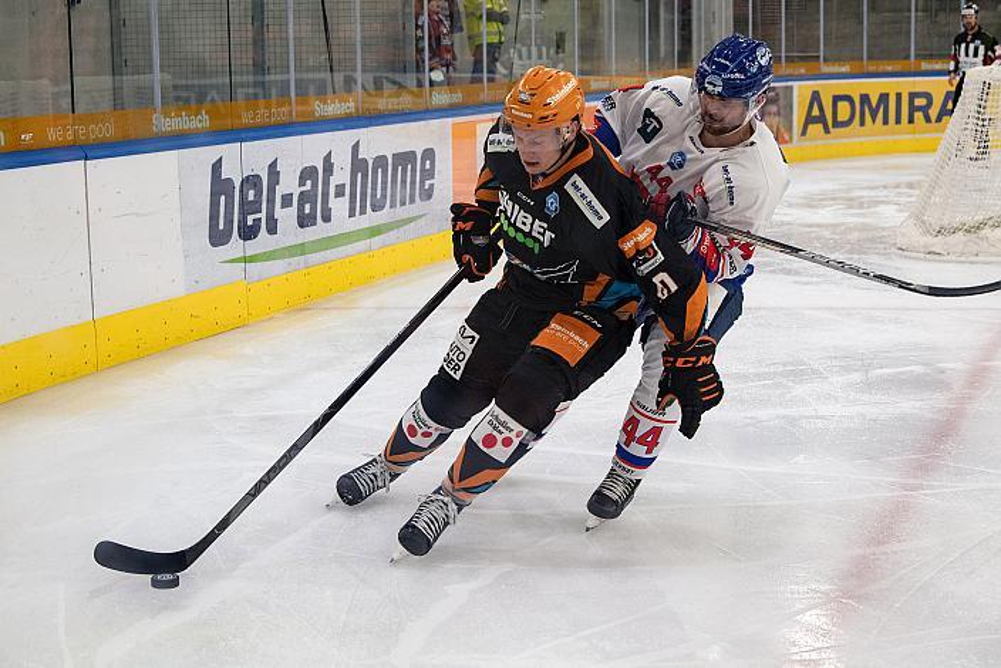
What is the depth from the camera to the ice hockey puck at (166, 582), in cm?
573.0
